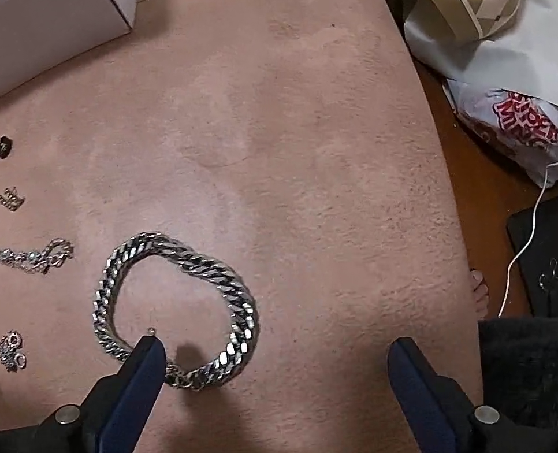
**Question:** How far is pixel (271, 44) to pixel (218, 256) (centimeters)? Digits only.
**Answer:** 10.5

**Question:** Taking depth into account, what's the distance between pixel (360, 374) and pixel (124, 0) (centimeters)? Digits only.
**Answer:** 22.3

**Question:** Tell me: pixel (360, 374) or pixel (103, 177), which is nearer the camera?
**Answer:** pixel (360, 374)

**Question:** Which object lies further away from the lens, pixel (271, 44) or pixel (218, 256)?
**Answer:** pixel (271, 44)

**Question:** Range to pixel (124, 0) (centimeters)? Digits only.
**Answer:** 16.0

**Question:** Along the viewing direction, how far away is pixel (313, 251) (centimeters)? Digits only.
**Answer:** 13.3

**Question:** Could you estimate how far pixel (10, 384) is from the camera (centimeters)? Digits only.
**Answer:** 13.4

